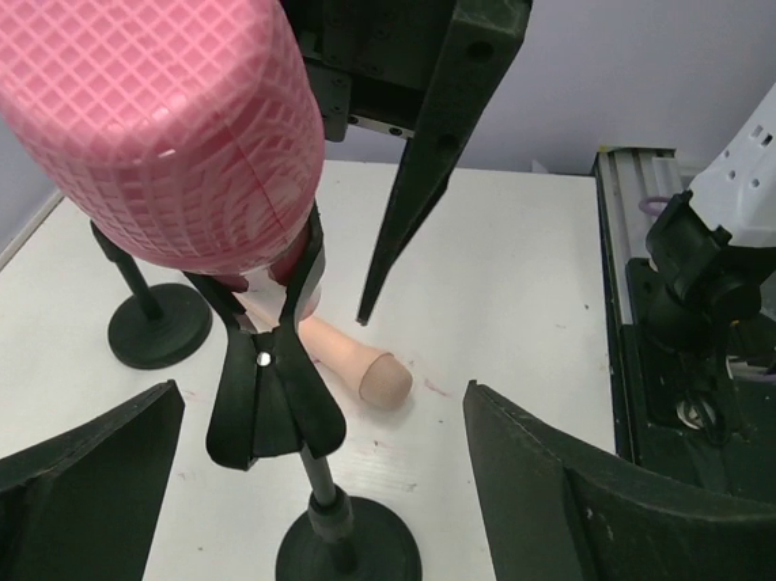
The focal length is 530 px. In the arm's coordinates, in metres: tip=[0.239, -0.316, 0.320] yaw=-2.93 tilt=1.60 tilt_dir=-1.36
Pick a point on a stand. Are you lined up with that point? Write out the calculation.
Stand: pixel (264, 395)
Where the gripper would land, going straight down: (324, 407)
Error right in the picture ≈ -0.015 m
Error up in the picture ≈ 0.000 m
Picture right, in the arm's axes = (cos(yaw), sin(yaw)) = (cos(-2.93), sin(-2.93)) = (-0.978, -0.210)
Picture up, in the arm's axes = (-sin(yaw), cos(yaw)) = (0.210, -0.978)
Move = error right × picture right + error up × picture up = -0.015 × (-0.978, -0.210) + 0.000 × (0.210, -0.978) = (0.015, 0.003) m
Target = tip + move = (0.239, -0.316) + (0.015, 0.003) = (0.254, -0.313) m
Length of the move = √(0.015² + 0.003²) = 0.015 m
Lined up (within 0.02 m)? 0.015 < 0.02, so yes
